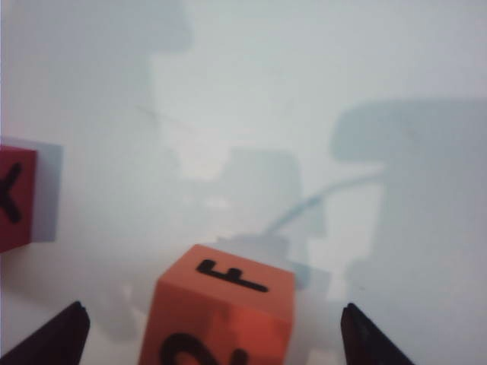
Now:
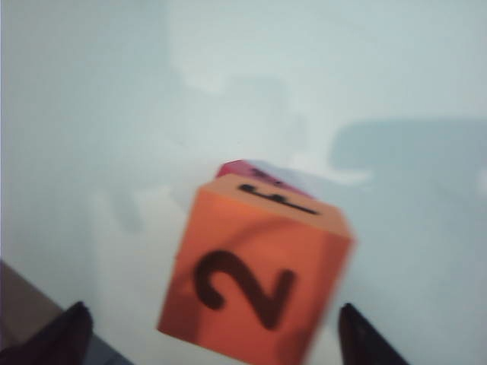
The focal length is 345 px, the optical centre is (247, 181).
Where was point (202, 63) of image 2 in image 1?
out of view
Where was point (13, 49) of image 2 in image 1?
out of view
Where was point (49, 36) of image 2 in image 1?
out of view
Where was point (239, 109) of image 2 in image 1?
out of view
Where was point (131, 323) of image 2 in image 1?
out of view
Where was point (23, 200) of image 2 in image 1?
out of view
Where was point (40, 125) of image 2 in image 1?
out of view
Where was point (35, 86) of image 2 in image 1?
out of view
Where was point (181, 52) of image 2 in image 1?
out of view
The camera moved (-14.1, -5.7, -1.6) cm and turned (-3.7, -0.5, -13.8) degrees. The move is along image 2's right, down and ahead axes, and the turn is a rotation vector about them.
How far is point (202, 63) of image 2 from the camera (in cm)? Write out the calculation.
Match in image 1: out of view, so can't triangulate
Depth: about 19.8 cm
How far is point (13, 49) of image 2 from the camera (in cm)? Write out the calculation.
Match in image 1: out of view, so can't triangulate
Depth: about 21.8 cm
